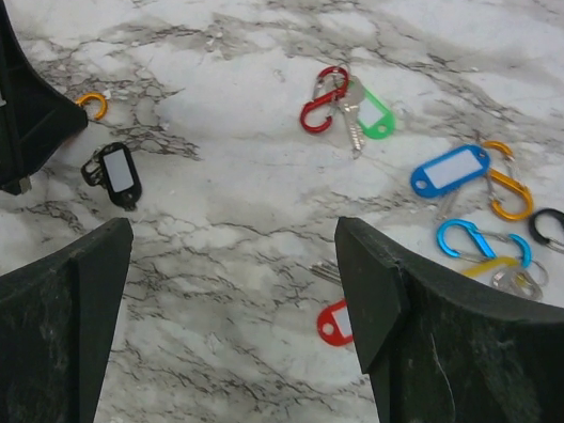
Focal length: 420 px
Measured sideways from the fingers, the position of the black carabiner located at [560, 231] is 0.19 meters to the right.
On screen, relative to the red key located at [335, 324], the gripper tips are higher.
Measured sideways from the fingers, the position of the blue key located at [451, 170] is 0.13 meters to the right.
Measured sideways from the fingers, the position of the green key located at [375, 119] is 0.09 meters to the right.
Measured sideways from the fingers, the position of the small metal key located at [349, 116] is 0.07 meters to the right.
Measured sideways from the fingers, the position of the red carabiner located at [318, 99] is 0.05 meters to the right.
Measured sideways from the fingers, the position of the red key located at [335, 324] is 0.05 meters to the right.
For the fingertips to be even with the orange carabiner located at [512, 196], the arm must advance 0.07 meters.
